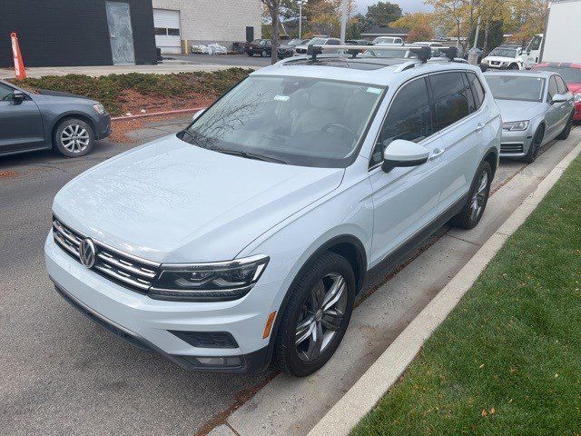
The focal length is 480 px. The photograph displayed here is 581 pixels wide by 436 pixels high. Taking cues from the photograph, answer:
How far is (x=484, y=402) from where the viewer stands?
9.18ft

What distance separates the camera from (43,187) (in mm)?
6961

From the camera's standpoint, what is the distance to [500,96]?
9789 millimetres

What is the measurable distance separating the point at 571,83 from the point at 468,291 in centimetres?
1271

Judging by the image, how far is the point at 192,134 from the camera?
411 cm

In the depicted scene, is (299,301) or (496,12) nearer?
(299,301)

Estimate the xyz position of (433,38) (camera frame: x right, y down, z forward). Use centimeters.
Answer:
(2018, -2530, 6812)

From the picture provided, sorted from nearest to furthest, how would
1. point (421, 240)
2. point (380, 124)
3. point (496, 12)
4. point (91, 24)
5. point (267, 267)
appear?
point (267, 267), point (380, 124), point (421, 240), point (91, 24), point (496, 12)

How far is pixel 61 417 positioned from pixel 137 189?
4.60 feet

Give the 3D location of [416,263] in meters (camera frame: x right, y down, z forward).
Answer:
(1.27, 0.46, 4.89)

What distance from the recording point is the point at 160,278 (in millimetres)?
2504

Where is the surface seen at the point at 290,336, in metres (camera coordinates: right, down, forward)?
(0.00, 0.68, 2.77)

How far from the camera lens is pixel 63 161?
27.6 feet

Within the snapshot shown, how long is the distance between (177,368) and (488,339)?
2.15 m

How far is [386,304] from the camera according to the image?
4.12 metres

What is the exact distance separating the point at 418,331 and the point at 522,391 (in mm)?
803

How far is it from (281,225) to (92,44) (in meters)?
21.8

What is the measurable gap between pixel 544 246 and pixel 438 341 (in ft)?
7.37

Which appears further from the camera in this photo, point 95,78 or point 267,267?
point 95,78

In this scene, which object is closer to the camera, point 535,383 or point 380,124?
point 535,383

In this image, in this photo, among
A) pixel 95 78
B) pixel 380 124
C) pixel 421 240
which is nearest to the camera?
pixel 380 124

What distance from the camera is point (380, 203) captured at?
3.41 meters

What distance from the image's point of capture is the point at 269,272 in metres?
2.53
